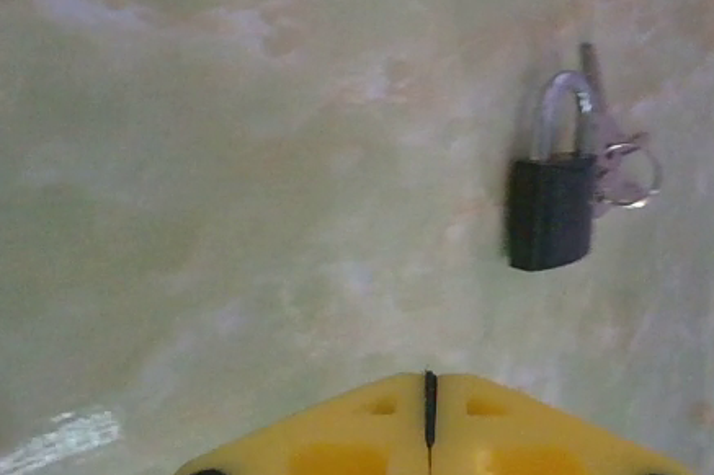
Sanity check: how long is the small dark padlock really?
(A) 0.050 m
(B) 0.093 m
(A)
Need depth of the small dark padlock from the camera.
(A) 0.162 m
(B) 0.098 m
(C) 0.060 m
(A)
